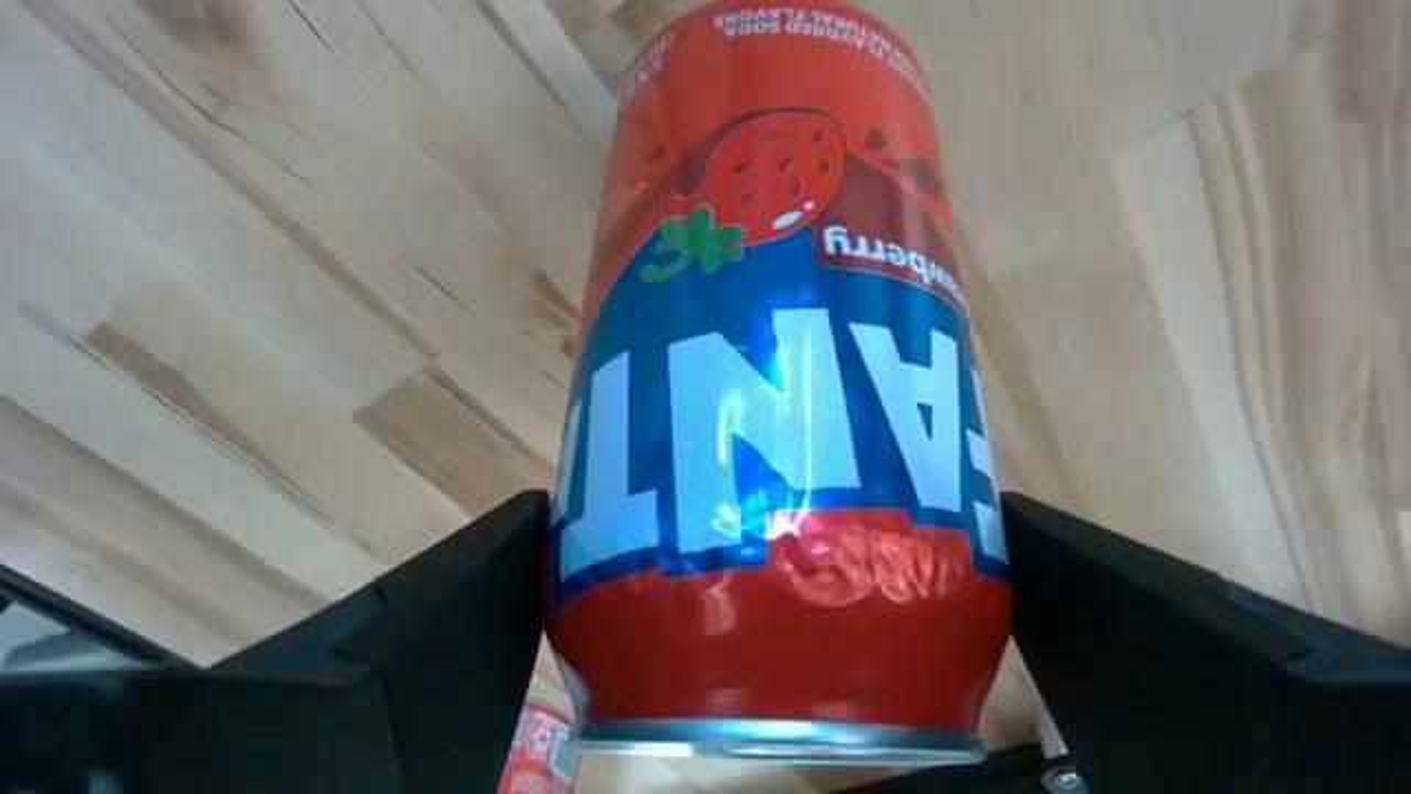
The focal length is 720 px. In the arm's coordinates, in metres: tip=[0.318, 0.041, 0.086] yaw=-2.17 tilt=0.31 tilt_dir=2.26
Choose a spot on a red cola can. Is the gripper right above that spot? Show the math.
Red cola can: pixel (781, 563)
Where the gripper would land: (793, 249)
Offset right in the image: about -0.002 m
Offset up in the image: about 0.021 m (as if seen from straight overhead; perspective puts the point's pixel below the landing spot)
Image right, in the arm's axes = (cos(yaw), sin(yaw)) = (cos(-2.17), sin(-2.17)) = (-0.564, -0.826)
Image up, in the arm's axes = (-sin(yaw), cos(yaw)) = (0.826, -0.564)
Move = offset right * image right + offset up * image up = -0.002 * (-0.564, -0.826) + 0.021 * (0.826, -0.564) = (0.018, -0.010) m
New position = tip + move = (0.318, 0.041) + (0.018, -0.010) = (0.336, 0.031) m
Length of the move = sqrt(0.018^2 + (-0.010)^2) = 0.021 m
Lined up (within 0.02 m)? 0.021 >= 0.02, so no
